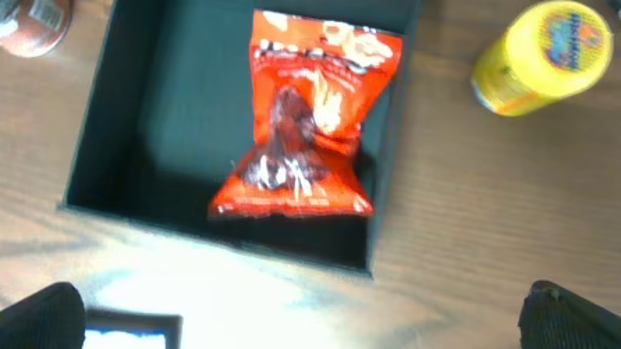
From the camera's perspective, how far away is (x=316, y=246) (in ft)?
1.14

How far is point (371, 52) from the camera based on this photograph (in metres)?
0.32

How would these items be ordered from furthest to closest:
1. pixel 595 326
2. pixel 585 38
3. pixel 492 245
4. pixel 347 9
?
pixel 492 245 → pixel 347 9 → pixel 585 38 → pixel 595 326

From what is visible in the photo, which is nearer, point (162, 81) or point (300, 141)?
point (300, 141)

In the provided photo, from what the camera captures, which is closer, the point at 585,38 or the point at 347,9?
the point at 585,38

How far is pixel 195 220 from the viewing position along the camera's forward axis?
1.148 feet

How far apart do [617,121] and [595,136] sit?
21mm

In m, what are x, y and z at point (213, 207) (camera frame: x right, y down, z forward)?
(-0.066, 0.023, 0.310)

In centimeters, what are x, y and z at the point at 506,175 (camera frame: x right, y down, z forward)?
(14.8, 0.1, 34.5)

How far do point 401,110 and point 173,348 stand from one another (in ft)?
0.83

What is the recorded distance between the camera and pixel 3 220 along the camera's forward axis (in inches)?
14.11

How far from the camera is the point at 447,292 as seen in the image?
0.34 meters

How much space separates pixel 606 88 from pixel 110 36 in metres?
0.36

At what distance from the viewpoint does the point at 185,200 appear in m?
0.35

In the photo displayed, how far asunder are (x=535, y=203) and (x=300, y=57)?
0.21 metres

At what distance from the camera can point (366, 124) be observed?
0.35 metres

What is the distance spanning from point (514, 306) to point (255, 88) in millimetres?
249

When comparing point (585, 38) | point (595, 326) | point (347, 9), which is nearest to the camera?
point (595, 326)

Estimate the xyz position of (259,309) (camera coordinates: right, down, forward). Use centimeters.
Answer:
(-3.9, 10.2, 34.7)

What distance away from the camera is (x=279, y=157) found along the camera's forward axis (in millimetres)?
299

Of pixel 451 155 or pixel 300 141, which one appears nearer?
pixel 300 141

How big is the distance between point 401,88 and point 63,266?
292 millimetres

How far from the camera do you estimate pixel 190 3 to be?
0.36m
